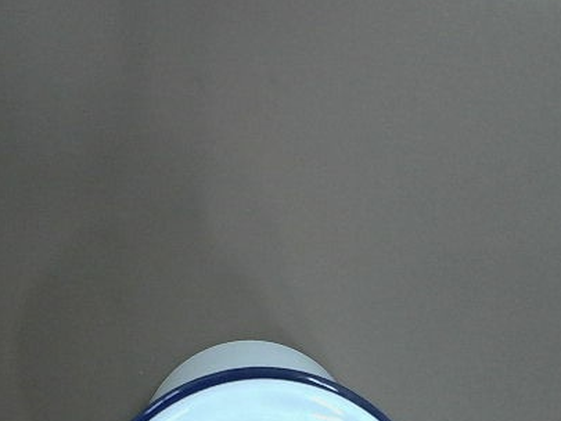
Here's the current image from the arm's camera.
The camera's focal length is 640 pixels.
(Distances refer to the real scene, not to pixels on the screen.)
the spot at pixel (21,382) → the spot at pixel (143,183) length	4.2 inches
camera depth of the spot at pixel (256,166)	11.6 inches
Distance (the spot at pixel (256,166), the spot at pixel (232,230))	1.2 inches
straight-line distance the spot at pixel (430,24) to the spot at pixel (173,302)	6.9 inches
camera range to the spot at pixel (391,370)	11.7 inches
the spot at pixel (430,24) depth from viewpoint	12.0 inches
